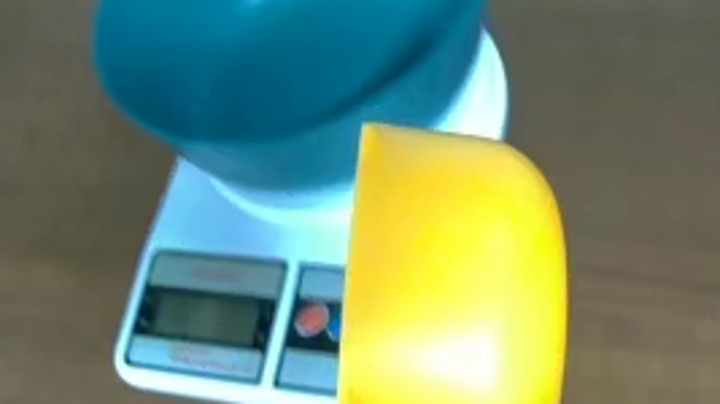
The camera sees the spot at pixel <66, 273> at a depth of 44.2 centimeters.
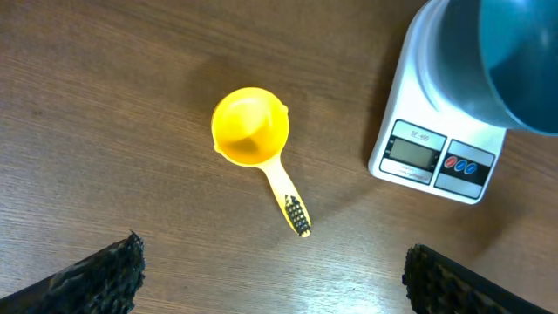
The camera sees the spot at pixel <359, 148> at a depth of 29.8 centimeters.
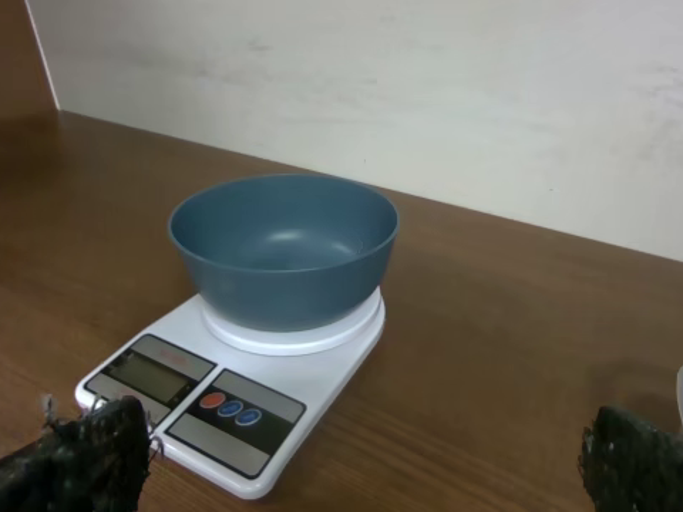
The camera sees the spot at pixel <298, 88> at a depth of 68.9 centimeters.
